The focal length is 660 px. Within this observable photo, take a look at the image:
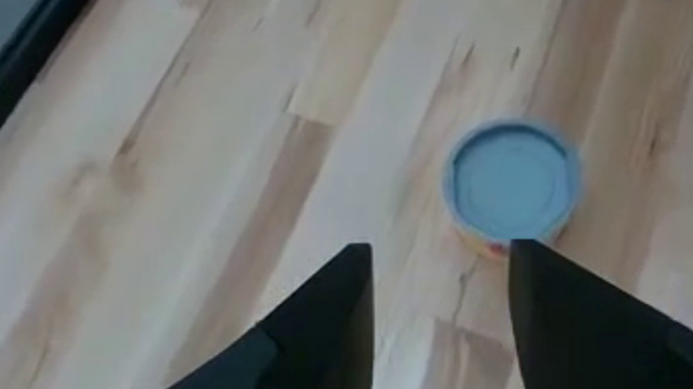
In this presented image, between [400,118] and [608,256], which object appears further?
[400,118]

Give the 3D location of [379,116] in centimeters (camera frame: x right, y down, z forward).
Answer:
(2.0, -4.5, 37.8)

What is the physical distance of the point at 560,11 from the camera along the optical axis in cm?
37.7

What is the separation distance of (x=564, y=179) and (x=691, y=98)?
95 millimetres

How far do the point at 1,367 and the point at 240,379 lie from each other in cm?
36.4

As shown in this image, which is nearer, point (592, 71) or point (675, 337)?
point (675, 337)

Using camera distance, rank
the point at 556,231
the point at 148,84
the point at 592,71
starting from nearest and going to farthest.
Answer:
the point at 556,231
the point at 592,71
the point at 148,84

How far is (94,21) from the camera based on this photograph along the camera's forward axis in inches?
18.43

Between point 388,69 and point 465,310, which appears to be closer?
point 465,310

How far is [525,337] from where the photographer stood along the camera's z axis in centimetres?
9.6

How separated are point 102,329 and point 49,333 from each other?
32mm

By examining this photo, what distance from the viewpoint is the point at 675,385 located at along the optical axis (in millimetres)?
60

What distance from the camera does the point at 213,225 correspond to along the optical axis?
37.5 centimetres

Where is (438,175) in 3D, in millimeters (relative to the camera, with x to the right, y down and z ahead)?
(50, -11, 354)

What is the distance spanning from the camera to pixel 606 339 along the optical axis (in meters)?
0.07

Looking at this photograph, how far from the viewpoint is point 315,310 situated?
8.0 cm

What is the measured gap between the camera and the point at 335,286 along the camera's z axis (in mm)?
87

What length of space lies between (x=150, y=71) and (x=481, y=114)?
220 mm

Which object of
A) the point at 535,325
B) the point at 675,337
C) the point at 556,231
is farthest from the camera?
the point at 556,231

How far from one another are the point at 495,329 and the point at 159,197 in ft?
0.68

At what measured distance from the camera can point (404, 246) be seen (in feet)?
1.12

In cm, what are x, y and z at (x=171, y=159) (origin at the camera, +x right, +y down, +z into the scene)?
(-10.6, -2.2, 40.2)

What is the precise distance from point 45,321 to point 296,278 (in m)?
0.15
